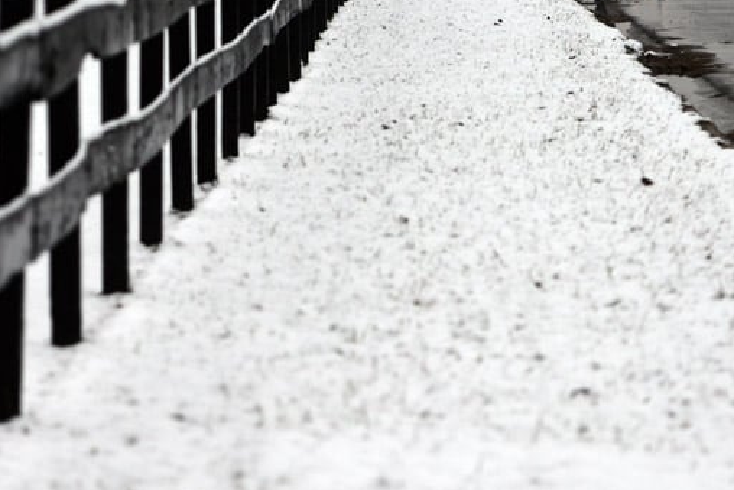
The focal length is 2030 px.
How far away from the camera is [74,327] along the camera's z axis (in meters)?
6.81

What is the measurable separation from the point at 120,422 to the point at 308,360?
37.9 inches

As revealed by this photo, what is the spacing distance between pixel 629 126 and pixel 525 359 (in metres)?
5.94

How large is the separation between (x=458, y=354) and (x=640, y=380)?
629mm

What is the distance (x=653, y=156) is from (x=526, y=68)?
14.7 feet

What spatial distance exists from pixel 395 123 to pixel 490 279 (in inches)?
175

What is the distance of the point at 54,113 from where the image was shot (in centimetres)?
644

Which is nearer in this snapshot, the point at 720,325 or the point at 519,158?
the point at 720,325

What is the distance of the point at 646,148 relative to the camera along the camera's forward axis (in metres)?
11.6

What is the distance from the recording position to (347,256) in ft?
27.4

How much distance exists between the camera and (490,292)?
7783 mm

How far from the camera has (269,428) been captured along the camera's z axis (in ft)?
19.1

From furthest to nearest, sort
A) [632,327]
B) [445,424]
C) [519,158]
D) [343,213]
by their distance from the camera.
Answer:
1. [519,158]
2. [343,213]
3. [632,327]
4. [445,424]

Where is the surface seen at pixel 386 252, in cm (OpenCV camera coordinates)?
(8, 3, 847)

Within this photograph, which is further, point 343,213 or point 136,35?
point 343,213

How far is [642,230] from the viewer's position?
9.17 m

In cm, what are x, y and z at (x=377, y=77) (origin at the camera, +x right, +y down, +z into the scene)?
(8, -124, 1506)

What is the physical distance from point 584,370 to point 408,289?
1251 millimetres

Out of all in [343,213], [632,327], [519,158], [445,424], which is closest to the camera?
[445,424]

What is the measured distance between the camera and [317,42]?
1811 cm

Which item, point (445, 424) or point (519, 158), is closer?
point (445, 424)

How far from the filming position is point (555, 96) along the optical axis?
550 inches

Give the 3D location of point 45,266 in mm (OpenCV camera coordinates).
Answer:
(-1345, 91, 8457)
